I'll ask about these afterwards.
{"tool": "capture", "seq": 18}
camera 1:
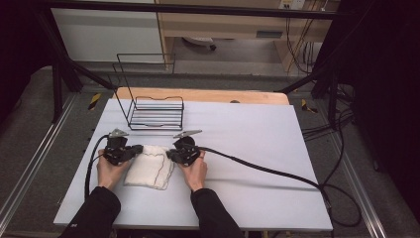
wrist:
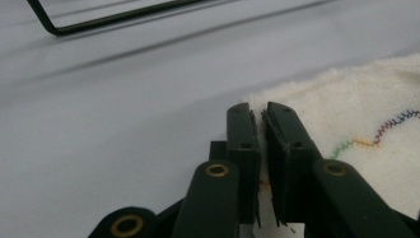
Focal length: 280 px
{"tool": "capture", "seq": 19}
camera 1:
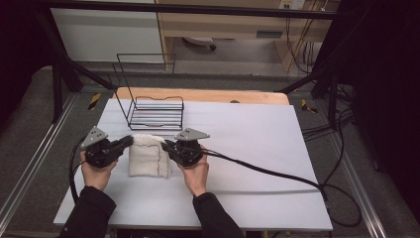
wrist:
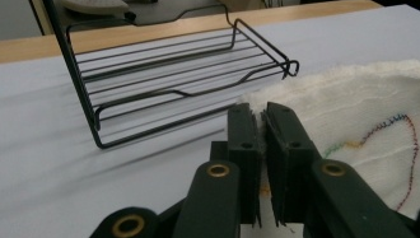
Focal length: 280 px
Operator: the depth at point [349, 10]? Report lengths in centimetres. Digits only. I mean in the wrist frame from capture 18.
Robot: 18.6
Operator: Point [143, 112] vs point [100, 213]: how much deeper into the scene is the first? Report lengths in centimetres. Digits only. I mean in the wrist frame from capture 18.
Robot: 2.2
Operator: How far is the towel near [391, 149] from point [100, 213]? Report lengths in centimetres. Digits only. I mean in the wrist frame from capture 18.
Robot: 12.4
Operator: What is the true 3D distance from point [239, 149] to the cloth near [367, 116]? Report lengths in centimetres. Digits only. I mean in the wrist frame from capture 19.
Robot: 7.3
